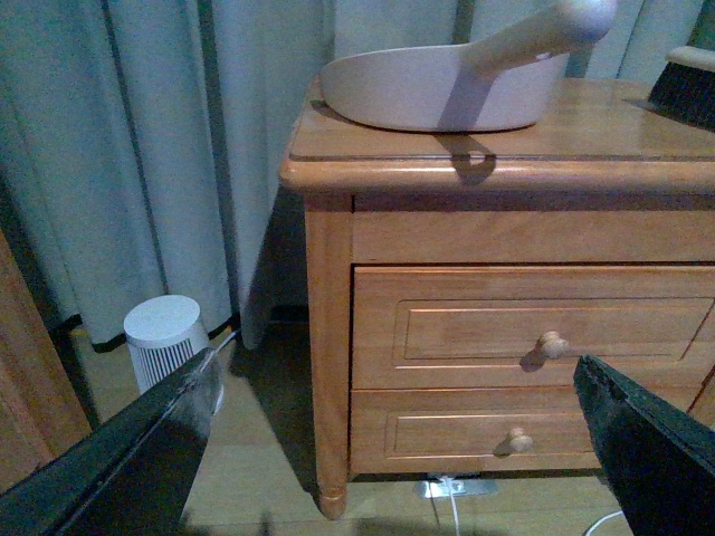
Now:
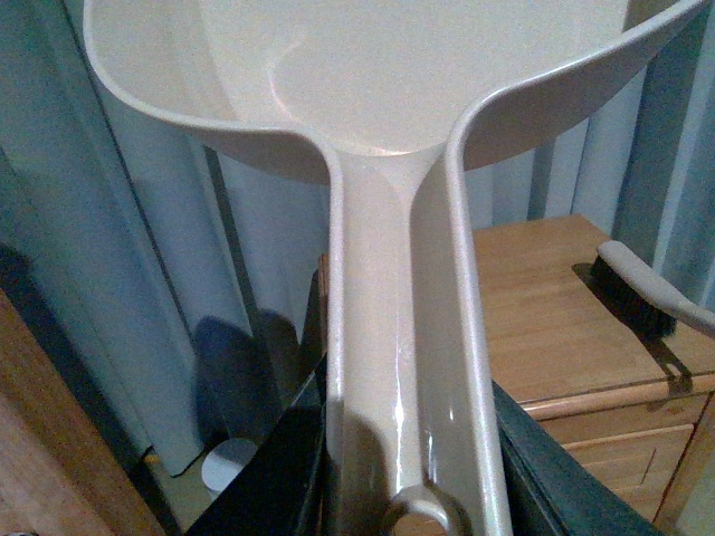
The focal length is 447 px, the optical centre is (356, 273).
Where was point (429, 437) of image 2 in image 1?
moved
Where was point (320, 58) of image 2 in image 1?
out of view
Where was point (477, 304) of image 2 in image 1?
moved
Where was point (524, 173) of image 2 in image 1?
hidden
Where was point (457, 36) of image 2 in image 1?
out of view
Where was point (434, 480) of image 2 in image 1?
moved
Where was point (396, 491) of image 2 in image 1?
moved
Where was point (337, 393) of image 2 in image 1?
moved
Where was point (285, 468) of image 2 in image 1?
on the gripper
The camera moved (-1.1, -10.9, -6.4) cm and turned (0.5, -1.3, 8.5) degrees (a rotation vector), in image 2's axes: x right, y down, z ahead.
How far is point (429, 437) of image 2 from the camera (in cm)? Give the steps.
Same point in image 1: it moved, so can't triangulate
Depth by eye ~ 8.4 cm
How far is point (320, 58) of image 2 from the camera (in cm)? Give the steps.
Same point in image 1: out of view, so can't triangulate
Depth by eye ~ 18.8 cm
